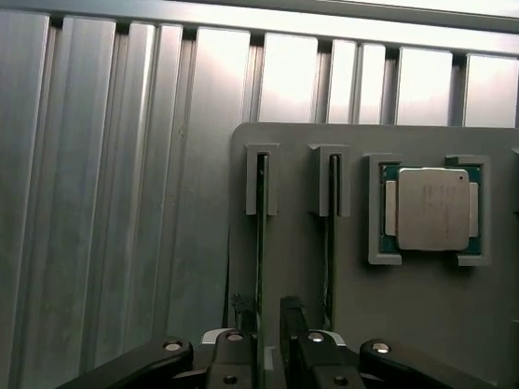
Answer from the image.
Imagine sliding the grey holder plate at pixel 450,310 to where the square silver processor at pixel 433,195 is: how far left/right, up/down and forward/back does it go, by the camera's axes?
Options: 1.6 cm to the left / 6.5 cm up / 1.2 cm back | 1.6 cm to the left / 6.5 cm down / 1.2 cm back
1.6 cm to the left / 6.5 cm up / 1.2 cm back
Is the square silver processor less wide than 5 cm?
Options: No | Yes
Yes
